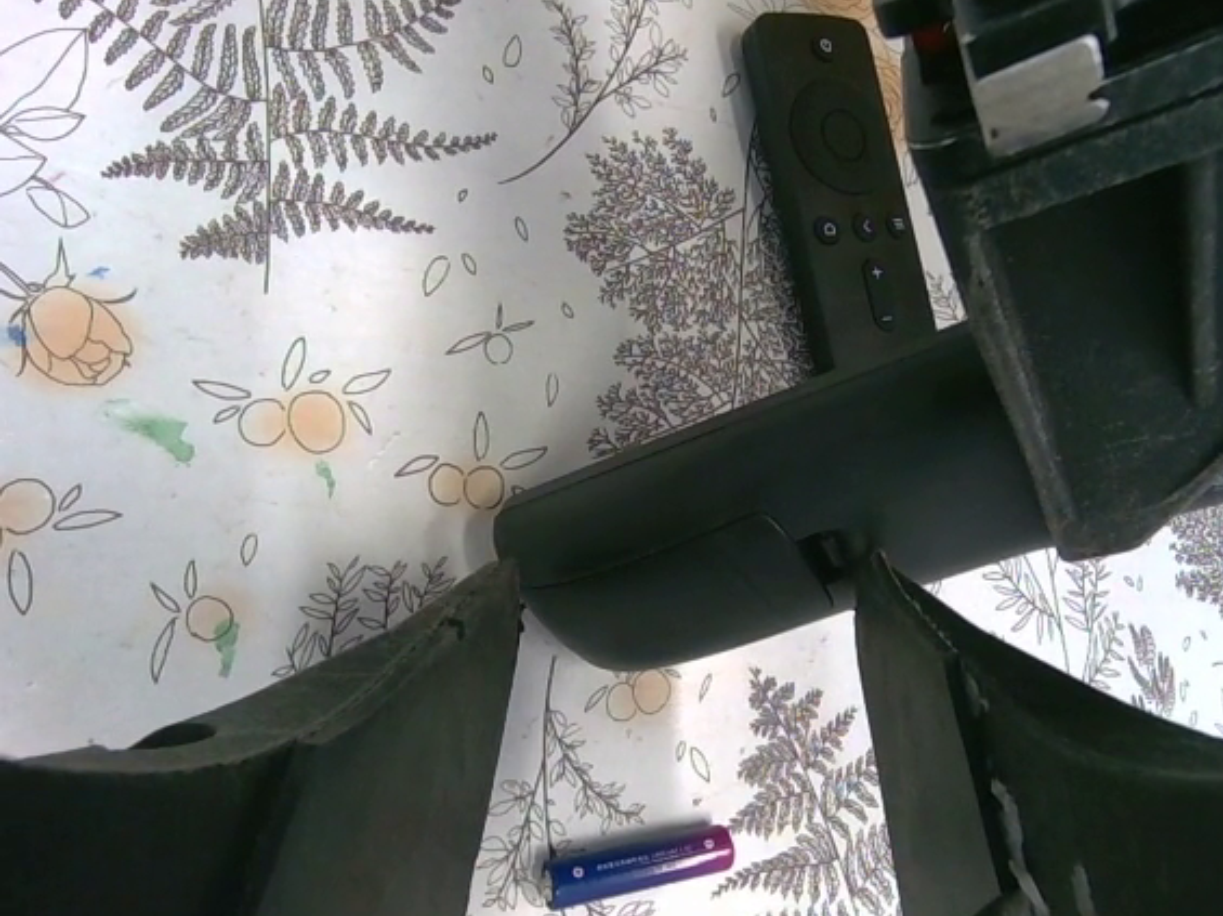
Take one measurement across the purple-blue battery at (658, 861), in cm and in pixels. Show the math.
True size ≈ 4.3 cm
Opposite edges: (544, 887), (732, 845)
Size in pixels = sqrt((732 - 544)^2 + (887 - 845)^2) = 193 px
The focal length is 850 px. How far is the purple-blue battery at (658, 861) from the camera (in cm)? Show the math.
Distance from the camera = focal length * true size / size in pixels = 850 * 4.3 / 193 = 18.9 cm
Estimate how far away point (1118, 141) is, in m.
0.073
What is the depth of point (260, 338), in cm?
17.0
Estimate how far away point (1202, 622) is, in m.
0.288
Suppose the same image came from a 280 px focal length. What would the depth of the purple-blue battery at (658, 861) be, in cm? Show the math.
Distance from the camera = focal length * true size / size in pixels = 280 * 4.3 / 193 = 6.2 cm
